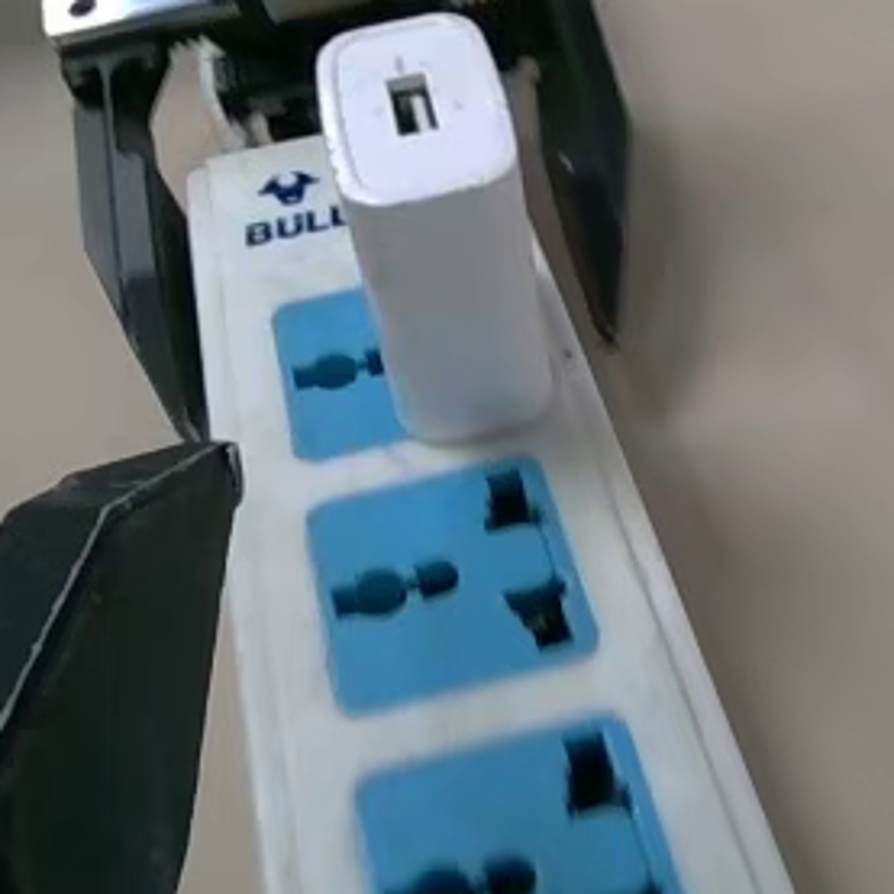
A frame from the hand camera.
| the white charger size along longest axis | 5.8 cm |
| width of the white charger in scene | 2.2 cm |
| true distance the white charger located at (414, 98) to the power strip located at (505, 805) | 9.0 cm |
